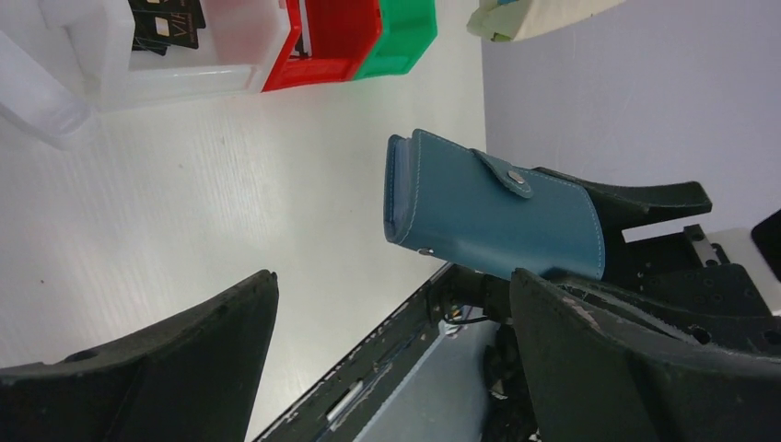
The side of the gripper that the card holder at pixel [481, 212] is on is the right.
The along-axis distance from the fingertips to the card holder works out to 37 millimeters.
